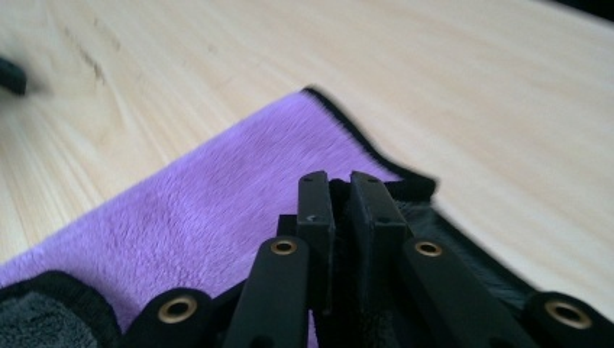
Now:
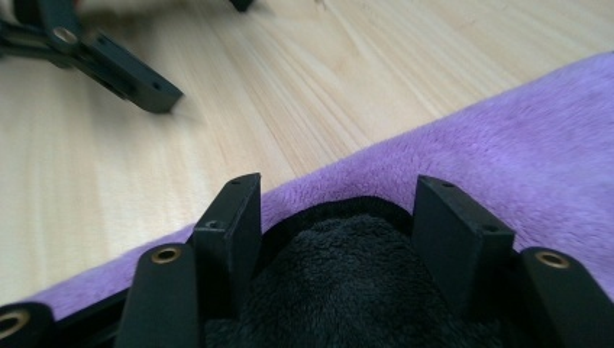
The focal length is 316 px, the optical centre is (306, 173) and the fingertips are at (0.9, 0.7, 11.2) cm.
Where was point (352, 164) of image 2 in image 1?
[54, 238]
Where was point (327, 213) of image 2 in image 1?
[9, 295]
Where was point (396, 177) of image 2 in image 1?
[83, 245]
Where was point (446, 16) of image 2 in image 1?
[208, 77]
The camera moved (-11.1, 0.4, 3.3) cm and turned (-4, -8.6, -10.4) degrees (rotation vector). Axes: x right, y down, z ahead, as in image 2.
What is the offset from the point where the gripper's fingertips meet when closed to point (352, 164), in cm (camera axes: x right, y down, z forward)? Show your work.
Same point in image 1: (54, 238)
Lens distortion: small
Corrected for the turn = (54, 238) rotated by (4, 8.6, 10.4) degrees = (120, 173)
Disparity in x = 120 - 352 = -232 px
Pixels from centre = 120 - 306 = -186 px
Depth = (focal length * move right - pixels from centre * move ahead) / disparity = (316 * (-11.1) - (-186) * 3.3) / (-232) = (-3507.6 - (-613.8)) / (-232) = -2893.8 / (-232) = 12.5 cm
Right of the camera = (x - centre x) * depth / focal length = (352 - 306) * 12.5 / 316 = 1.8 cm
Down from the camera = (y - centre y) * depth / focal length = (164 - 173) * 12.5 / 316 = -0.4 cm
From the fingertips = (right, down, depth) - fingertips = (1.8, -0.4, 12.5) - (0.9, 0.7, 11.2) = (0.9, -1.1, 1.3) cm
Is that point where the fingertips would close? no
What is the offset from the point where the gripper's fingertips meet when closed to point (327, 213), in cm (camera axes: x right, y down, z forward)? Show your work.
Same point in image 1: (9, 295)
Lens distortion: small
Corrected for the turn = (9, 295) rotated by (4, 8.6, 10.4) degrees = (79, 214)
Disparity in x = 79 - 327 = -248 px
Pixels from centre = 79 - 306 = -227 px
Depth = (focal length * move right - pixels from centre * move ahead) / disparity = (316 * (-11.1) - (-227) * 3.3) / (-248) = (-3507.6 - (-749.1)) / (-248) = -2758.5 / (-248) = 11.1 cm
Right of the camera = (x - centre x) * depth / focal length = (327 - 306) * 11.1 / 316 = 0.7 cm
Down from the camera = (y - centre y) * depth / focal length = (213 - 173) * 11.1 / 316 = 1.4 cm
From the fingertips = (right, down, depth) - fingertips = (0.7, 1.4, 11.1) - (0.9, 0.7, 11.2) = (-0.2, 0.7, -0.1) cm
Is that point where the fingertips would close? yes
